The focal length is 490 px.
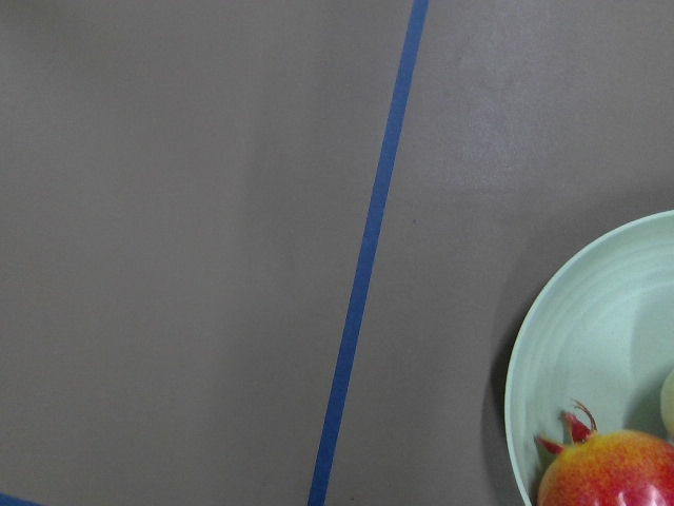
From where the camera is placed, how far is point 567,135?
31.1 cm

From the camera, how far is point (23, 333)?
33.5 cm

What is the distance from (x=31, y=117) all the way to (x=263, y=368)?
9.97 inches

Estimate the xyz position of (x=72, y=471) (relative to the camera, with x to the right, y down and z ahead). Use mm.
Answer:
(-175, 145, 319)

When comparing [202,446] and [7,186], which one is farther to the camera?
[7,186]

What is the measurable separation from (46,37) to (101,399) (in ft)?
0.888

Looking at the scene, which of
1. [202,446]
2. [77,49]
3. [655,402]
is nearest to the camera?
[655,402]

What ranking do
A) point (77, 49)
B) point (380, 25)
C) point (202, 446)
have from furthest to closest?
point (77, 49) → point (380, 25) → point (202, 446)

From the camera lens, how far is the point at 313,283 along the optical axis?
316 mm

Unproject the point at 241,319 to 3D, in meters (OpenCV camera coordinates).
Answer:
(-0.063, 0.045, 0.318)

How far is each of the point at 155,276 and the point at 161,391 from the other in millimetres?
76

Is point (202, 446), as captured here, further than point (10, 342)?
No

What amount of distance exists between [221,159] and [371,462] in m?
0.220

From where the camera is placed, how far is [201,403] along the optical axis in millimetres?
314

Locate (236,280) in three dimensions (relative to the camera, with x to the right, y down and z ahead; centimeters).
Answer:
(-6.7, 2.0, 32.2)

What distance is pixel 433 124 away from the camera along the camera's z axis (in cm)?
32.1

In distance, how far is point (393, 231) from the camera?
0.315 metres

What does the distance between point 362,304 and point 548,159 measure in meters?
0.150

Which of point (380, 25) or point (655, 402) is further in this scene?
point (380, 25)

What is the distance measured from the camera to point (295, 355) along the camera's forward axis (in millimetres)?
311

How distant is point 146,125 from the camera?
13.58 inches

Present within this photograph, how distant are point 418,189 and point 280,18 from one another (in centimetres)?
15.8

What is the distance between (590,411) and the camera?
28.1cm
